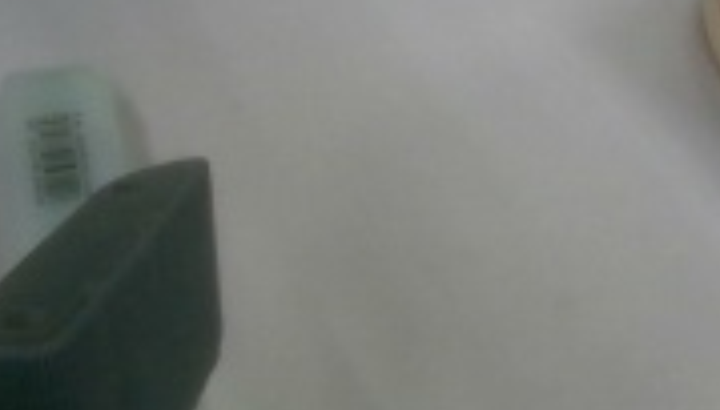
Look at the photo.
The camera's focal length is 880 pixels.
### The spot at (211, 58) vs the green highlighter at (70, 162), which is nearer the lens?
The green highlighter at (70, 162).

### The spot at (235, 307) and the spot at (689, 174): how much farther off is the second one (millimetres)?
About 34mm.

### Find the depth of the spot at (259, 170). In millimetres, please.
About 207mm.

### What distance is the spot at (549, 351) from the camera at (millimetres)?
About 189mm.

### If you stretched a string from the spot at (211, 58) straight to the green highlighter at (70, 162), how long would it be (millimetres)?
About 55mm.

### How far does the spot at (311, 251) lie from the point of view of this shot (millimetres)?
About 197mm.

